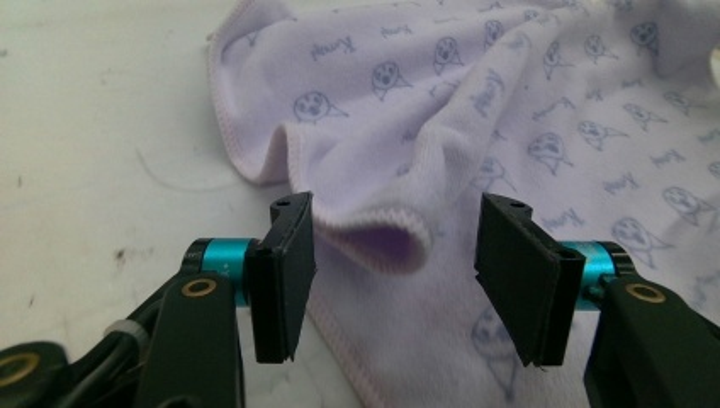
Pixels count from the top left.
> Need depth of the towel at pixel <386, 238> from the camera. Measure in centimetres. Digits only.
10.6
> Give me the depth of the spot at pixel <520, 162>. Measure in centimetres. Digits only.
18.9
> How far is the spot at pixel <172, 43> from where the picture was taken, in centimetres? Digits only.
22.4
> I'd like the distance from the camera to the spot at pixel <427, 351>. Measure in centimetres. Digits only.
10.2
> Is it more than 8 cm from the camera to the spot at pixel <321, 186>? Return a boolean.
True
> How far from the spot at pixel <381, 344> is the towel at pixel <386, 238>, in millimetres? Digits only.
29
